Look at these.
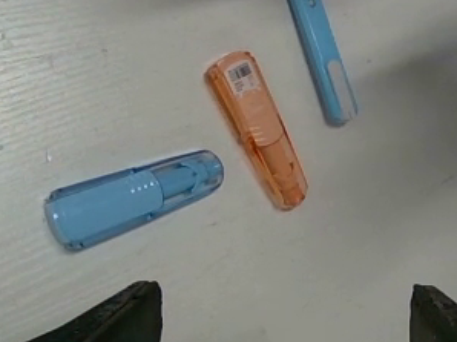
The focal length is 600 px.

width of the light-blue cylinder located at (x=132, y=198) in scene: 0.026 m
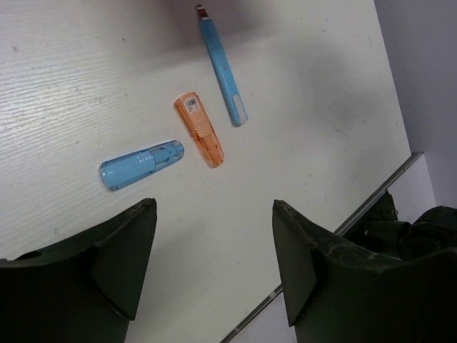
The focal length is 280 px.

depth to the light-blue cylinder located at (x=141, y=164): 0.265 m
